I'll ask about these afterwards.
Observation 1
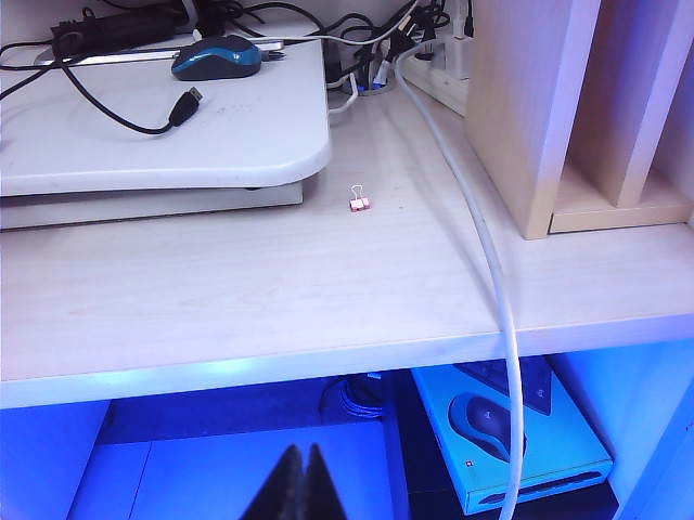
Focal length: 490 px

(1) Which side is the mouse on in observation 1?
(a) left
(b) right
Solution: (a) left
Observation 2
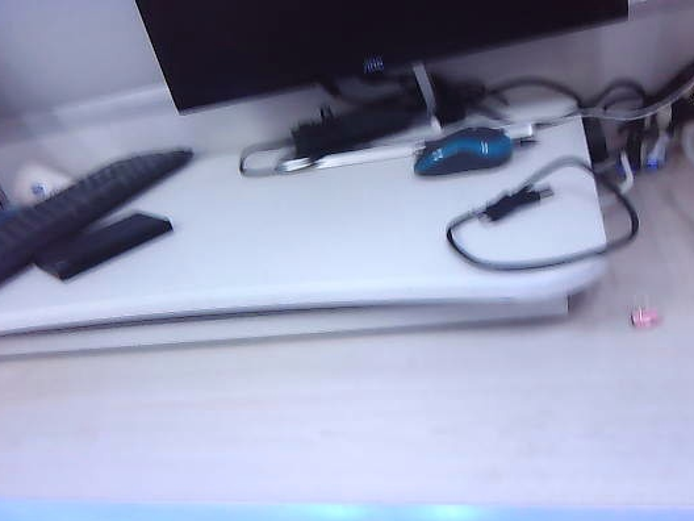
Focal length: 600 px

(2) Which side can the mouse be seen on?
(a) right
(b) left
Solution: (a) right
